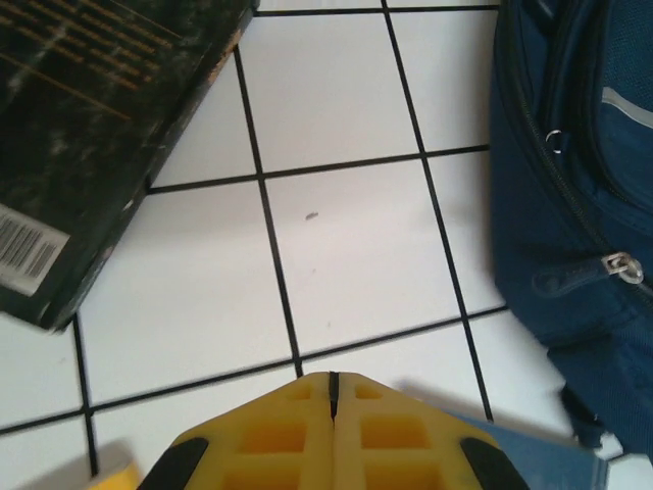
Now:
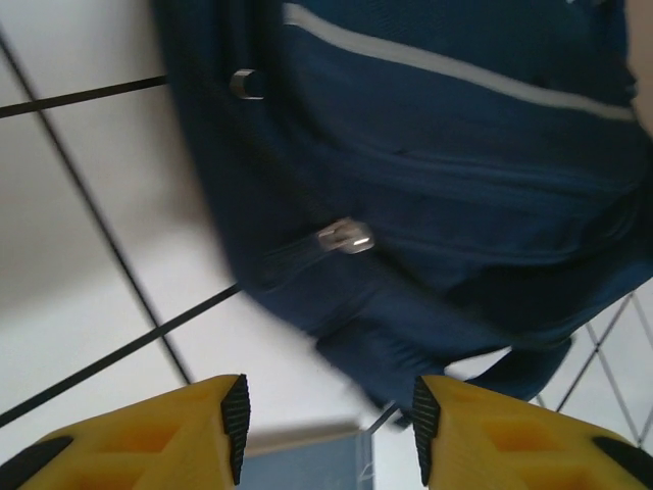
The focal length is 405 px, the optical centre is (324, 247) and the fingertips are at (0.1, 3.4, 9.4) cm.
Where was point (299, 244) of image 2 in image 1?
[578, 265]
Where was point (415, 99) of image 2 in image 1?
out of view
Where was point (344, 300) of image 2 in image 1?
[602, 316]
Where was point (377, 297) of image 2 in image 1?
[636, 321]
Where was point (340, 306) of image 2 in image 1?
[596, 321]
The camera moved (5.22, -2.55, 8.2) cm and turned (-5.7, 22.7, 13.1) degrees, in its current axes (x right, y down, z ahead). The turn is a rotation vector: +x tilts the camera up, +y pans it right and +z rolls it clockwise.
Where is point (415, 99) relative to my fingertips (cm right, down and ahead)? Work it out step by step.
In image 1: out of view, so can't triangulate
Estimated depth ~ 18.5 cm
Right of the camera = (x - centre x) * depth / focal length = (415 - 324) * 18.5 / 405 = 4.2 cm
Down from the camera = (y - centre y) * depth / focal length = (99 - 247) * 18.5 / 405 = -6.8 cm
Offset = (right, down, depth) - fingertips = (4.2, -6.8, 18.5) - (0.1, 3.4, 9.4) = (4.1, -10.2, 9.1) cm
Between the fingers? no
